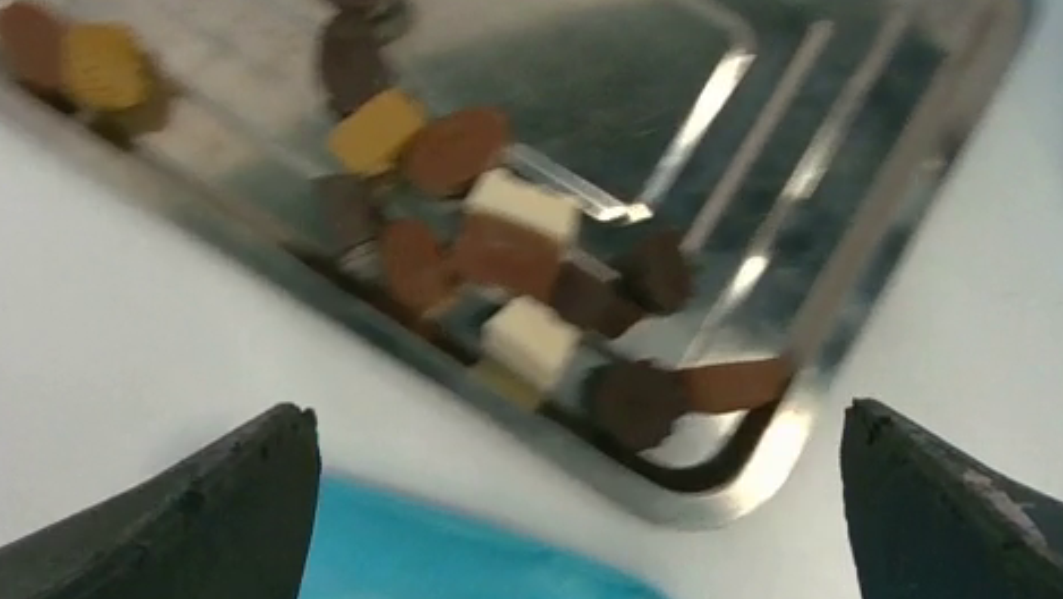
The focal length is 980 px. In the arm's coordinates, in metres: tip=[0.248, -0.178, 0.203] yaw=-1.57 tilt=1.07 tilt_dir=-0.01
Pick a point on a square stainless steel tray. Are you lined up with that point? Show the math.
Square stainless steel tray: pixel (730, 14)
Spot straight below the gripper: (572, 456)
Error right in the picture ≈ 0.059 m
Error up in the picture ≈ 0.161 m
Picture right, in the arm's axes = (cos(yaw), sin(yaw)) = (cos(-1.57), sin(-1.57)) = (0.001, -1.000)
Picture up, in the arm's axes = (-sin(yaw), cos(yaw)) = (1.000, 0.001)
Move = error right × picture right + error up × picture up = 0.059 × (0.001, -1.000) + 0.161 × (1.000, 0.001) = (0.161, -0.059) m
Goal = tip + move = (0.248, -0.178) + (0.161, -0.059) = (0.409, -0.237) m
Distance to move = √(0.161² + (-0.059)²) = 0.171 m
Lined up (within 0.02 m)? 0.171 ≥ 0.02, so no
